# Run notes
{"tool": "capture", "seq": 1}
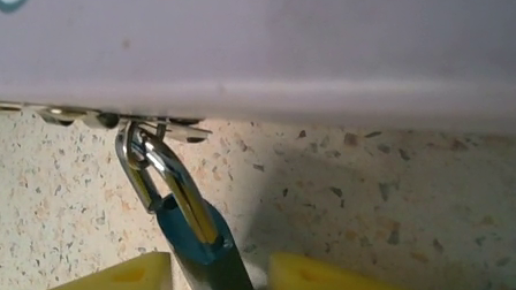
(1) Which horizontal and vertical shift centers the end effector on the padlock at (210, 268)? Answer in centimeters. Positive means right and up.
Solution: (-0.2, 1.1)
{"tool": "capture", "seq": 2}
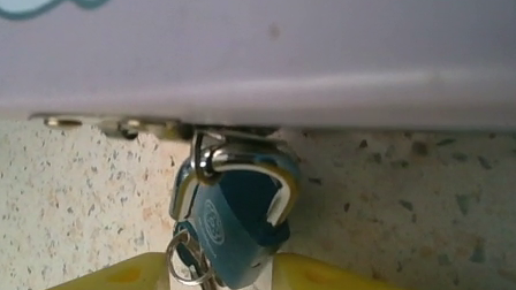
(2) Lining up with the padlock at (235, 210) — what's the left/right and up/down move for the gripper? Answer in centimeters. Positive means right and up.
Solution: (0.3, 2.0)
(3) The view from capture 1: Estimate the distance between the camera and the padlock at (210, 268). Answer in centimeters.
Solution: 8.0
